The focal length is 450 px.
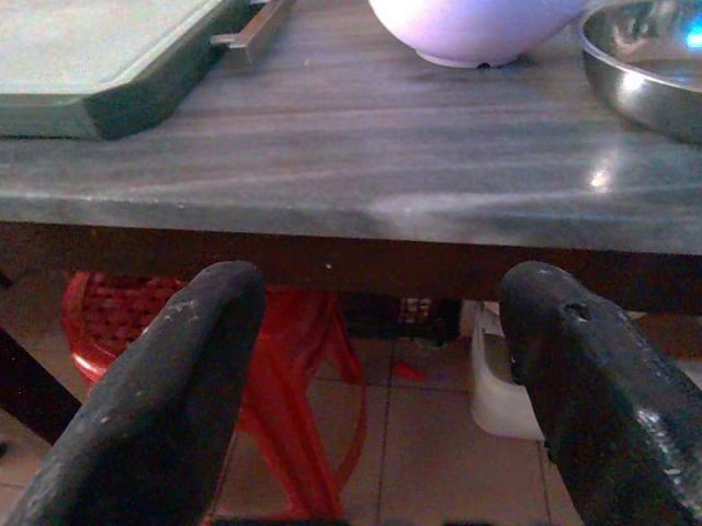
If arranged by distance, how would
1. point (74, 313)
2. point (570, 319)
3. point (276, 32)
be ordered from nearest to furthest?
point (570, 319), point (276, 32), point (74, 313)

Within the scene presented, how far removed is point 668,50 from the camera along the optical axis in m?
0.262

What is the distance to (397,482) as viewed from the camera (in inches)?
30.25

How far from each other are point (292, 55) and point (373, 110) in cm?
10.4

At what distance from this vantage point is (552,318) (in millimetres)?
79

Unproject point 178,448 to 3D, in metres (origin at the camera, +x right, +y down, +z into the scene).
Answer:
(-0.024, 0.026, 0.061)

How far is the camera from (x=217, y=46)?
31.8cm

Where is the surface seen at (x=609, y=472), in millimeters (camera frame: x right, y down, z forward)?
(36, 30, 64)

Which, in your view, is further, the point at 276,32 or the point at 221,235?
the point at 276,32

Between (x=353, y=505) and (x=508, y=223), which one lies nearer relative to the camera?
(x=508, y=223)

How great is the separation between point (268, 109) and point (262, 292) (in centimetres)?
19.3

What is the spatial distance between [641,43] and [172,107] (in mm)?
281

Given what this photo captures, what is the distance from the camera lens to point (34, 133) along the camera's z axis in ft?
0.824

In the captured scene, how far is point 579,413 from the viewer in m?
0.070

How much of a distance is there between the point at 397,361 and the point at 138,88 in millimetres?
758

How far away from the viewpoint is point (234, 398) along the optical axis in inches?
3.17

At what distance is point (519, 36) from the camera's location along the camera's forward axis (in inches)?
9.90

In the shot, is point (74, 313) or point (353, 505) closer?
point (74, 313)

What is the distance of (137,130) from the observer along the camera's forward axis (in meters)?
0.254

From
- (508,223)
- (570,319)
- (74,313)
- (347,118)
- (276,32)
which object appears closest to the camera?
(570,319)

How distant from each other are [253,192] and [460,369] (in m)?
0.777

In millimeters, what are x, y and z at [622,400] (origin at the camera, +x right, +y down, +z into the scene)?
(37, 19, 61)

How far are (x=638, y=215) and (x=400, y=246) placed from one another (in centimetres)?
10.0
